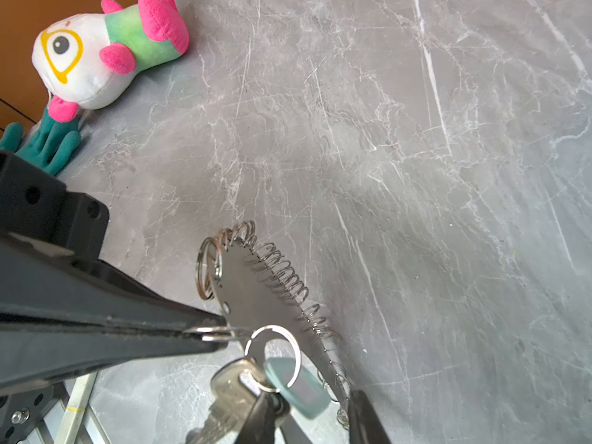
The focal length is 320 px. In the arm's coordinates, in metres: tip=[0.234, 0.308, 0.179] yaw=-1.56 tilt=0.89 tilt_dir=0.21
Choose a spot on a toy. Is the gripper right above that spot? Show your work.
Toy: at (92, 51)
Going straight down, the gripper lands at: (363, 389)
Error right in the picture ≈ -0.289 m
Error up in the picture ≈ 0.327 m
Picture right, in the arm's axes = (cos(yaw), sin(yaw)) = (cos(-1.56), sin(-1.56)) = (0.011, -1.000)
Picture up, in the arm's axes = (-sin(yaw), cos(yaw)) = (1.000, 0.011)
Move = error right × picture right + error up × picture up = -0.289 × (0.011, -1.000) + 0.327 × (1.000, 0.011) = (0.324, 0.293) m
Target = tip + move = (0.234, 0.308) + (0.324, 0.293) = (0.558, 0.601) m
Length of the move = √(0.324² + 0.293²) = 0.437 m
Lined up (within 0.02 m)? 0.437 ≥ 0.02, so no
